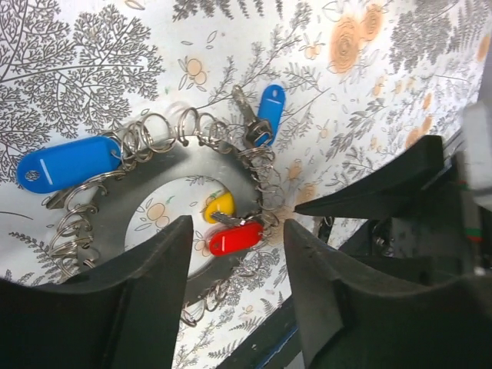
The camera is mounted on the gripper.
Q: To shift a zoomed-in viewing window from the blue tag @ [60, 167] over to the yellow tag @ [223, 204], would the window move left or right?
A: Right.
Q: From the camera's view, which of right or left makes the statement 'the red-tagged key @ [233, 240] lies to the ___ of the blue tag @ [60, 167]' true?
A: Right.
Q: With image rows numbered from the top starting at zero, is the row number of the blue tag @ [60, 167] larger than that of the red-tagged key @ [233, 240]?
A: No.
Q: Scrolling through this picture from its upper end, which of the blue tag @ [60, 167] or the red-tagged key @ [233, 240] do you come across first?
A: The blue tag.
